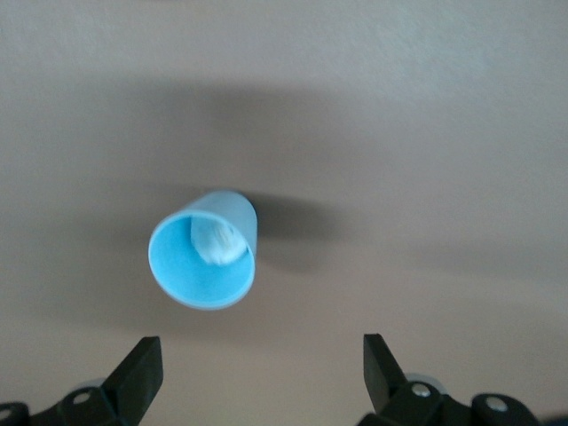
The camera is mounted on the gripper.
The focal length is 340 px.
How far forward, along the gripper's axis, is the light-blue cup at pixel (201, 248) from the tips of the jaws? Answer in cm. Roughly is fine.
17 centimeters in the pointing direction.
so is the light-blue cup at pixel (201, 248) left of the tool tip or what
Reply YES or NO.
YES
